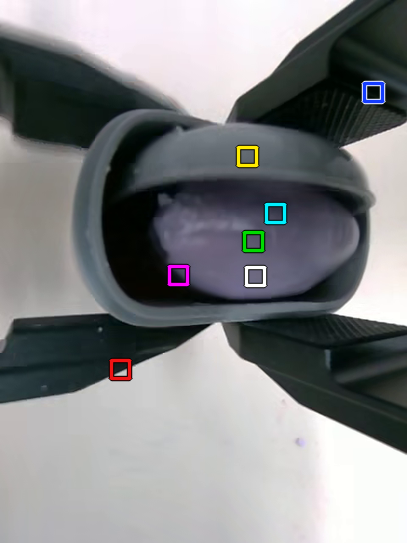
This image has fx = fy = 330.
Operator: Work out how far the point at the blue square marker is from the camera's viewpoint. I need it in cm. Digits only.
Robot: 6.0
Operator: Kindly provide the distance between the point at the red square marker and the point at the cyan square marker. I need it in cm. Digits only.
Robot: 4.7
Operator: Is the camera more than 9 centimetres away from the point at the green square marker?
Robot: no
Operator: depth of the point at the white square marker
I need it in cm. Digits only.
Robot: 6.3
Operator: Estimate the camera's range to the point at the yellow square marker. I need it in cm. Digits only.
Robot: 5.8
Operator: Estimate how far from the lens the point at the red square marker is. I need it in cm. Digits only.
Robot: 7.3
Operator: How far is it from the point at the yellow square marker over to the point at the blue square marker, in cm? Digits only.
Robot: 2.7
